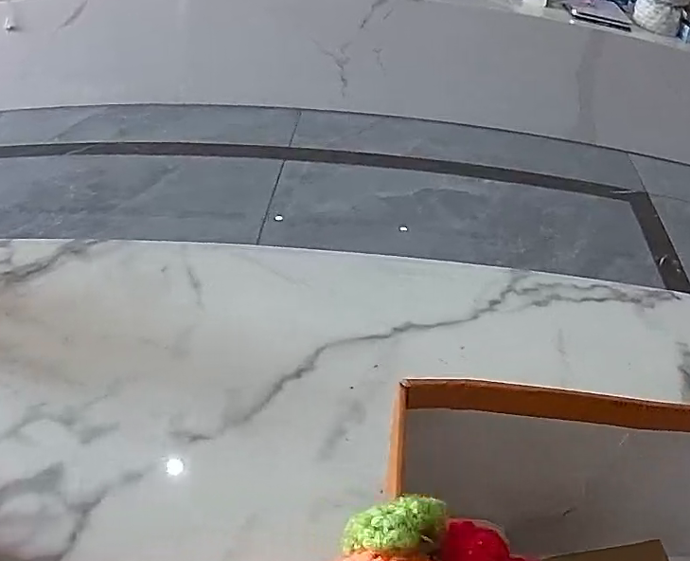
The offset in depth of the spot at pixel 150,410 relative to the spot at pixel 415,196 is -96.4 cm.
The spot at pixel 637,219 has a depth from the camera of 135.7 cm.
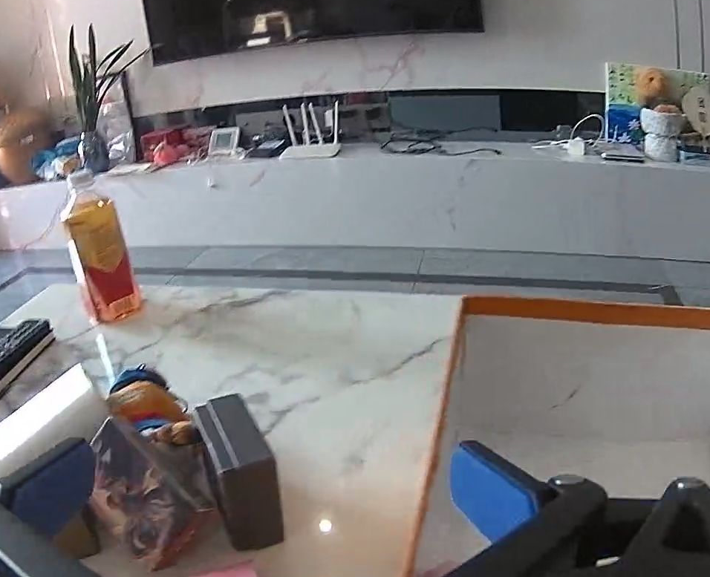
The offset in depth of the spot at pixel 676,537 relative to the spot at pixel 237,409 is -25.9 cm.
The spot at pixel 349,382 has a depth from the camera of 47.7 cm.
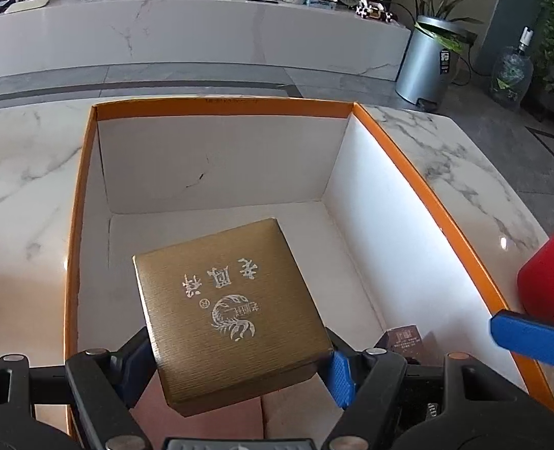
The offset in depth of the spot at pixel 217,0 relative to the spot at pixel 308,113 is 104.8 cm.
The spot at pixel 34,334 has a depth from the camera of 22.2 cm.
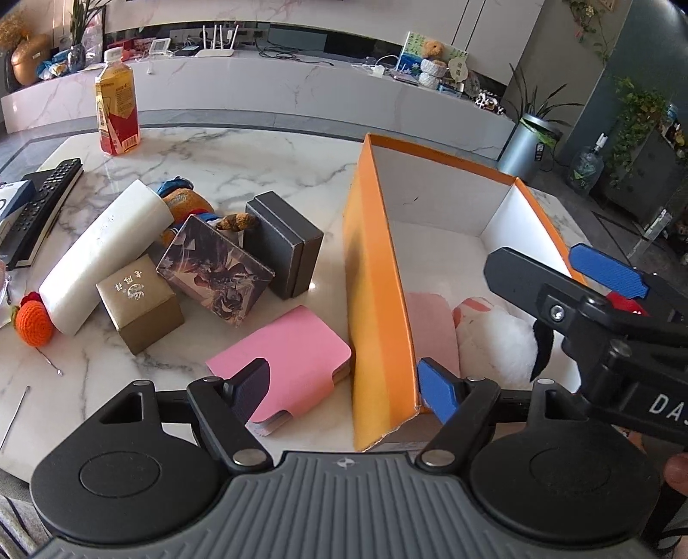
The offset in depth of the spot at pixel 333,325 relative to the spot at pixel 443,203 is -9.4 cm.
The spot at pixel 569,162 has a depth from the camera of 202.1 cm.
